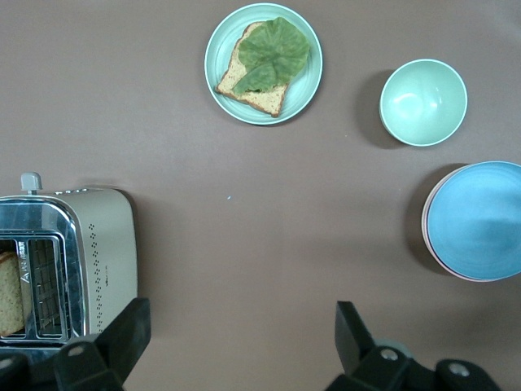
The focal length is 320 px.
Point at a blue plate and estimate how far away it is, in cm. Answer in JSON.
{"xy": [229, 32], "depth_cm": 54.3}
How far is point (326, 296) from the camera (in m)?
0.586
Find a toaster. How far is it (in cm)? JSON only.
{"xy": [71, 238], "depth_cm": 41.5}
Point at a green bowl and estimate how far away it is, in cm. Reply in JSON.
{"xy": [424, 94], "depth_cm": 53.0}
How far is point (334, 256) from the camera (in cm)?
57.8
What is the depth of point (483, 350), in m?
0.580
